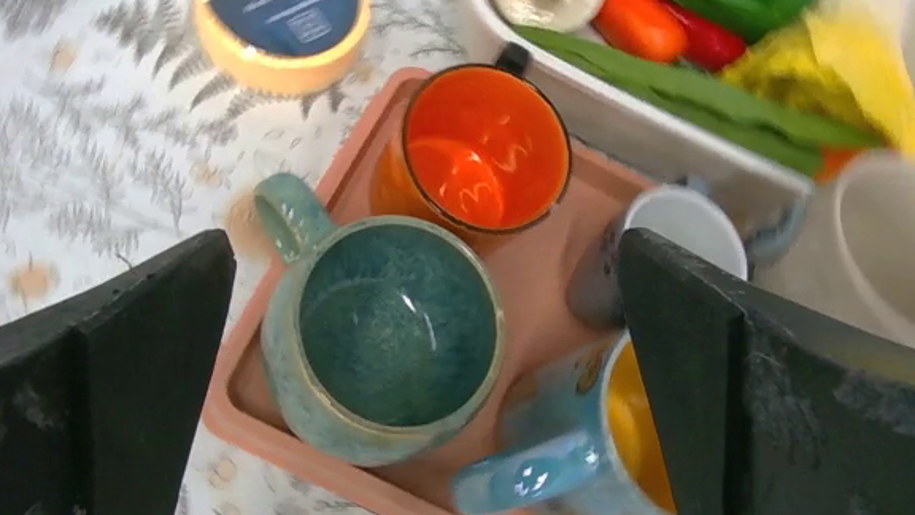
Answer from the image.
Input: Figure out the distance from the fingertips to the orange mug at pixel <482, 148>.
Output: 250 millimetres
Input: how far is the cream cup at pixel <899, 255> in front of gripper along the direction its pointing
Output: 99 millimetres
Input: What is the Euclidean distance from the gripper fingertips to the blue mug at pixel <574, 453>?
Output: 155 millimetres
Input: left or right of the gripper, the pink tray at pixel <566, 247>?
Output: right
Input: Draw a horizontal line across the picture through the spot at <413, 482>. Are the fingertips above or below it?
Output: above
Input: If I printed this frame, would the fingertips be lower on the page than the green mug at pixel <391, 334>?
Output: no
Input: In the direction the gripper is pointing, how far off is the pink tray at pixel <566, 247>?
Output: 145 millimetres
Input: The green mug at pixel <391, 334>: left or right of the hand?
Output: left
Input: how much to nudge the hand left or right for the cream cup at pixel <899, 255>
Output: 235 millimetres right
